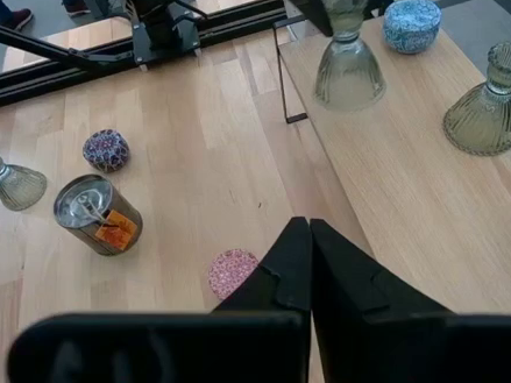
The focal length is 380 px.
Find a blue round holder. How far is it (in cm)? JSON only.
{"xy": [412, 14], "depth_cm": 42.1}
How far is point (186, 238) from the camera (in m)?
0.511
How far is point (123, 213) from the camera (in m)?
0.475
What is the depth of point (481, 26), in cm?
186.4
